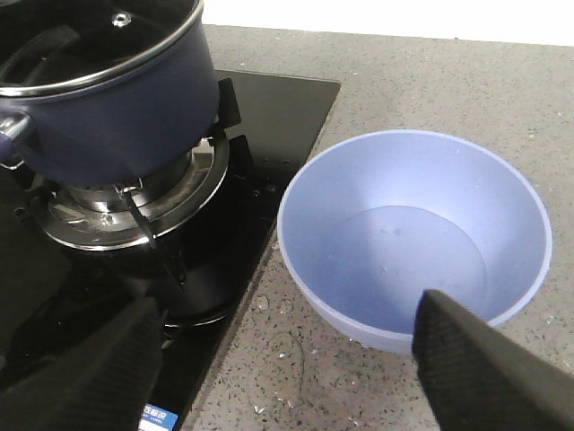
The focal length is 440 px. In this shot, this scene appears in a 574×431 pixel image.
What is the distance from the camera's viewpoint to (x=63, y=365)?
80 millimetres

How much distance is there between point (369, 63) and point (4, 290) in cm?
40.0

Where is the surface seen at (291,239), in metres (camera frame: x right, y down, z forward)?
(0.000, 0.020, 0.265)

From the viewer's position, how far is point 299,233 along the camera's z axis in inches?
11.05

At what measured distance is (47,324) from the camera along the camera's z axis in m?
0.308

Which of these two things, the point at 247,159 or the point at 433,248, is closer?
the point at 433,248

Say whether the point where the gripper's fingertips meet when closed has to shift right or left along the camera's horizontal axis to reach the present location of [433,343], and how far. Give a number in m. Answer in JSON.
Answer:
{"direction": "right", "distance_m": 0.033}

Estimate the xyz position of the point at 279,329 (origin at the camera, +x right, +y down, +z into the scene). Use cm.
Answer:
(-0.7, 8.2, 29.3)

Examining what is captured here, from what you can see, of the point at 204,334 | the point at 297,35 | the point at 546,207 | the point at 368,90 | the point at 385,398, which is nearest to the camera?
the point at 385,398

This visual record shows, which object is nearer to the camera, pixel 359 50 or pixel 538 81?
pixel 538 81

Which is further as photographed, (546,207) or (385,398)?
(546,207)

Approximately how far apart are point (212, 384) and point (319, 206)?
0.133 m

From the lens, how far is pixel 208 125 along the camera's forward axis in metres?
0.330

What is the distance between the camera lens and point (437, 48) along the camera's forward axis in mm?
481

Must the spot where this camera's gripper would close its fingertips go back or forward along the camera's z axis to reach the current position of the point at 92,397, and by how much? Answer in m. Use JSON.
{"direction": "back", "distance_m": 0.040}

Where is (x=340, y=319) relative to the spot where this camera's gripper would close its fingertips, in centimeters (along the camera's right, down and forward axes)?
(2.4, 2.3, 9.7)

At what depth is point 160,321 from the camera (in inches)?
11.90

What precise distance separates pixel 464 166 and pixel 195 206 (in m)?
0.206

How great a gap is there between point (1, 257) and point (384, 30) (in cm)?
45.4

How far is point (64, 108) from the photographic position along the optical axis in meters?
0.250

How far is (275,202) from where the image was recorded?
36.1cm

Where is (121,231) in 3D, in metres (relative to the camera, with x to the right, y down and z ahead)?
(-0.134, 0.020, 0.349)

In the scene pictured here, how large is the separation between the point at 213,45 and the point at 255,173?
0.803ft

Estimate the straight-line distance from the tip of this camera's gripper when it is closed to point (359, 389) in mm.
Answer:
169

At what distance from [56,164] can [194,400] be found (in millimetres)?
169

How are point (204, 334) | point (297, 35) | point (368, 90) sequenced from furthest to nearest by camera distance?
point (297, 35) > point (368, 90) > point (204, 334)

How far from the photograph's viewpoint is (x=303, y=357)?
0.914 feet
